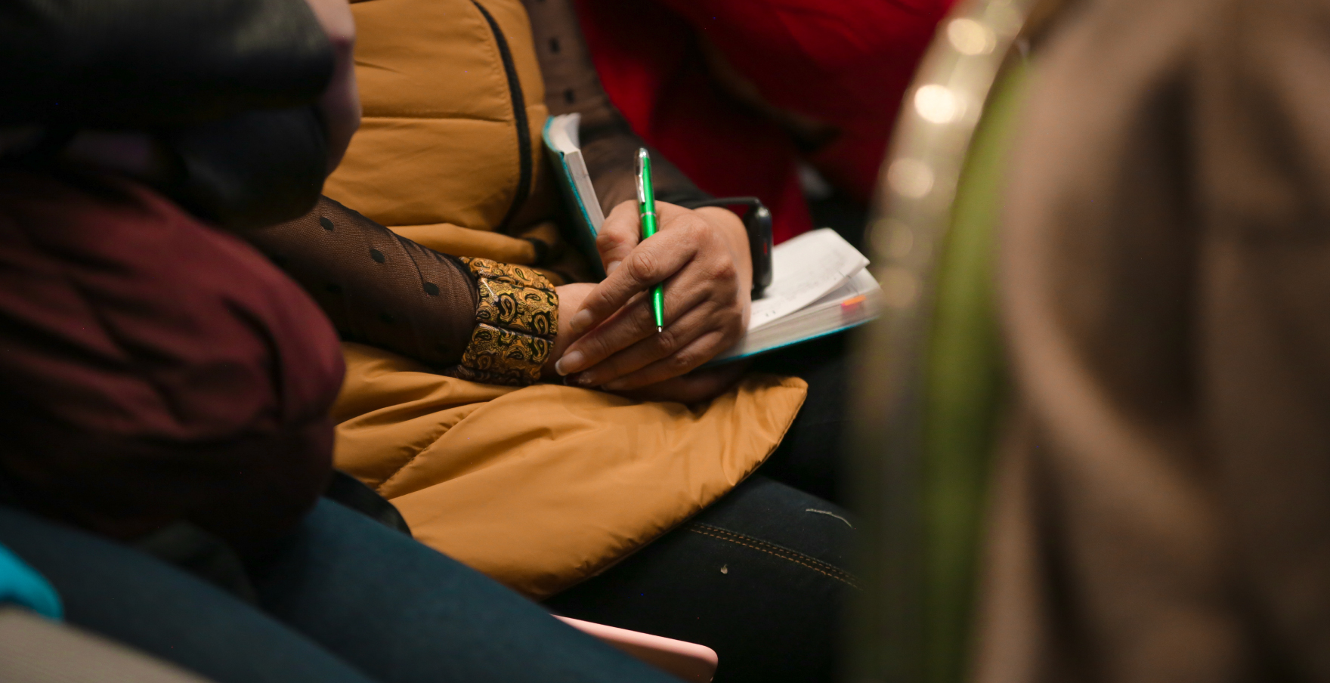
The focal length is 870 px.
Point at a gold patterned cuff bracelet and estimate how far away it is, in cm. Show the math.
Position in the image: (509, 325)
Opposite edges: (503, 383), (516, 266)
Apparent size = √((516 - 503)² + (383 - 266)²) = 118 px
Real size ≈ 6.7 cm
Distance from the camera = focal length × real size / apparent size = 870 × 6.7 / 118 = 49.4 cm
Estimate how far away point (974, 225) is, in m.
0.260
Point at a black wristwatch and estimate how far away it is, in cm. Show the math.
Position in the image: (754, 234)
Opposite edges: (731, 197), (770, 283)
Apparent size = √((770 - 731)² + (283 - 197)²) = 94 px
Real size ≈ 6.3 cm
Distance from the camera = focal length × real size / apparent size = 870 × 6.3 / 94 = 58.3 cm
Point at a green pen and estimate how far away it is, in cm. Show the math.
Position in the image: (649, 226)
Opposite edges: (640, 148), (661, 331)
Apparent size = √((661 - 640)² + (331 - 148)²) = 184 px
Real size ≈ 11.4 cm
Distance from the camera = focal length × real size / apparent size = 870 × 11.4 / 184 = 53.9 cm
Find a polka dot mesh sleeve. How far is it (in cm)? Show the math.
Position in the image: (418, 295)
Opposite edges: (248, 231), (549, 348)
Apparent size = √((549 - 248)² + (348 - 231)²) = 323 px
Real size ≈ 17.3 cm
Distance from the camera = focal length × real size / apparent size = 870 × 17.3 / 323 = 46.6 cm
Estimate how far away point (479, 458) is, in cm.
46.3
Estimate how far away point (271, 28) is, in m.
0.275
